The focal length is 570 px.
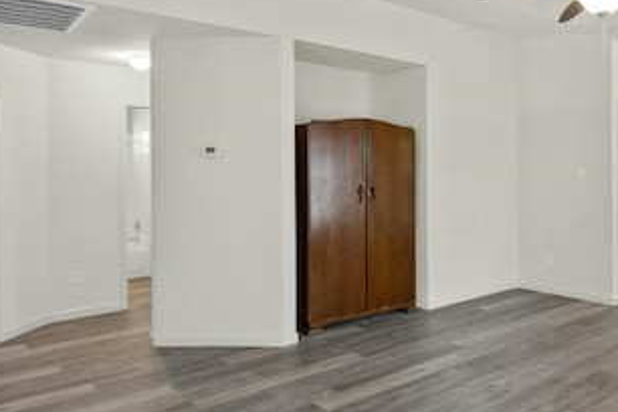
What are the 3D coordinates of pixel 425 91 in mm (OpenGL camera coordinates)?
(1106, 1074, -5198)

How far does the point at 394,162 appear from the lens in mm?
5170

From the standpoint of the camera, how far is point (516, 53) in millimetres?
5898

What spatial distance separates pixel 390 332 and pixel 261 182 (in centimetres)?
162

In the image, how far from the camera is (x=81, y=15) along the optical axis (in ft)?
12.6

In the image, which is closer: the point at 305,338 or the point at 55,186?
the point at 305,338

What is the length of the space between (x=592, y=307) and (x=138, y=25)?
179 inches

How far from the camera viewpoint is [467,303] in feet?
18.0

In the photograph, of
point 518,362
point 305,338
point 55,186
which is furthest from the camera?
point 55,186

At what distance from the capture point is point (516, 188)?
604cm

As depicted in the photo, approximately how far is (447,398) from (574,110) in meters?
3.52

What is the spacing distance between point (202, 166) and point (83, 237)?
1.88 meters

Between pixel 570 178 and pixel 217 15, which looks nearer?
pixel 217 15

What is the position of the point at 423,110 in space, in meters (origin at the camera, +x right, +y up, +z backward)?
(1.09, 0.91, -5.24)

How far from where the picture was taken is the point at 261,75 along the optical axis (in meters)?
4.42

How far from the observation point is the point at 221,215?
4.56 metres

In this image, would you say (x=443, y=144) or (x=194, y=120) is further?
(x=443, y=144)

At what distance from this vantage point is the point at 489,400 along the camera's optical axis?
3.31m

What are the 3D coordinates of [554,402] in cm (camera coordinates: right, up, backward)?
(144, -115, -321)

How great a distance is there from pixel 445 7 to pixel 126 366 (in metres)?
3.70

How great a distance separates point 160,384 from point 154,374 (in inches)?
8.3

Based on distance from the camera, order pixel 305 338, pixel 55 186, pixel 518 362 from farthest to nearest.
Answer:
pixel 55 186, pixel 305 338, pixel 518 362

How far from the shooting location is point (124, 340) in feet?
16.3
